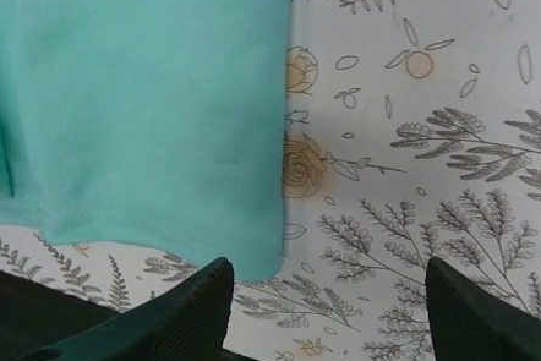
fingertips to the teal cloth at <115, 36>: 12.4 cm
